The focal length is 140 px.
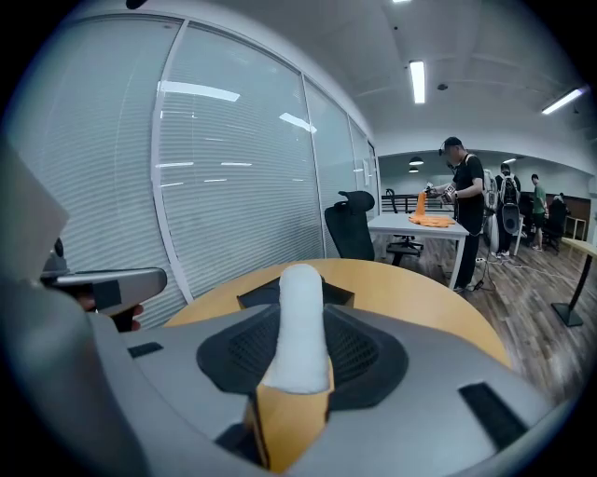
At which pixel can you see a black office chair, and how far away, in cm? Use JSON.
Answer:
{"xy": [354, 228], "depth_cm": 90.5}

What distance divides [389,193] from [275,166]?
2.259m

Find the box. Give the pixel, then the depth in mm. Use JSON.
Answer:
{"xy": [263, 295], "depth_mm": 374}

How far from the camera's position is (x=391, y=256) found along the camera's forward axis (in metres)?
2.309

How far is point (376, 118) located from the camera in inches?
109.74

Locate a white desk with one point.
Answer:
(394, 224)

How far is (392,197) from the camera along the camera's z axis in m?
2.196

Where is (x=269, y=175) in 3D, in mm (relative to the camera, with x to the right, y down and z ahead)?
(-190, -365, 792)

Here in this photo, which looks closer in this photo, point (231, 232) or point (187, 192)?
point (187, 192)

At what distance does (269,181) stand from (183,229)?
52.5 cm

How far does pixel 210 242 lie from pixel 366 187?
2602 mm

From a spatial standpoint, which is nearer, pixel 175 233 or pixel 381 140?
pixel 175 233

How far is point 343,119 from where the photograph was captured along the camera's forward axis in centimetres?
162.0

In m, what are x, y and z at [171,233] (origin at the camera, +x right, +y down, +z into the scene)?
(-0.514, -0.013, 0.442)

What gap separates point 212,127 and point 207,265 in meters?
0.655

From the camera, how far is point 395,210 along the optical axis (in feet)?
7.094

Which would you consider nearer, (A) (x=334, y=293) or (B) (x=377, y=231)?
(A) (x=334, y=293)

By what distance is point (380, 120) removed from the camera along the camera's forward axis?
9.068 feet

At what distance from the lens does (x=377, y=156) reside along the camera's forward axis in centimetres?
329.0

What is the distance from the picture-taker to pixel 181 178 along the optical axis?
452 millimetres
